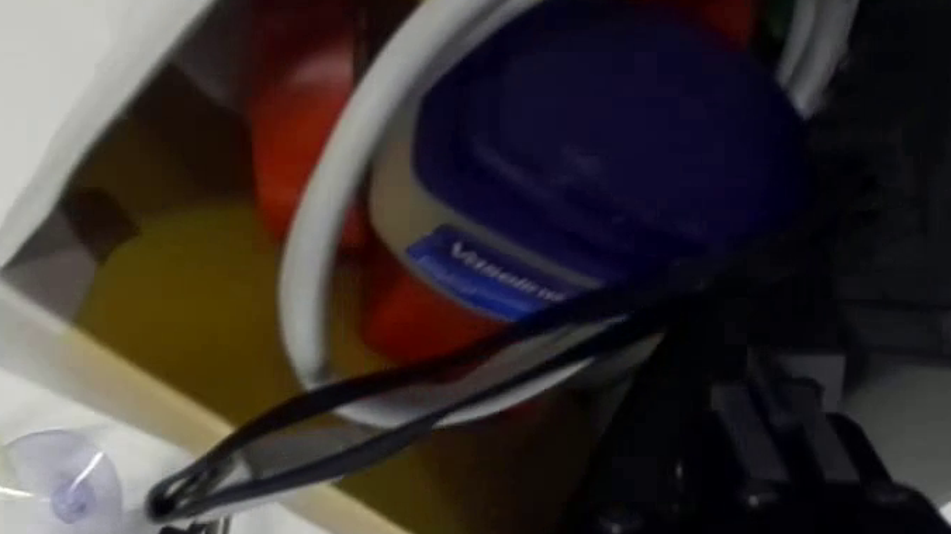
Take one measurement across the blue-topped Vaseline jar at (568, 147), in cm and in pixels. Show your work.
Real span ≈ 7.7 cm
Opposite edges: (371, 213), (773, 79)
Span in the image = sqrt((773 - 371)^2 + (213 - 79)^2) = 424 px
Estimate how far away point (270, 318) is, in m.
0.209
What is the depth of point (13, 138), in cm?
24.3
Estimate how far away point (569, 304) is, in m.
0.155
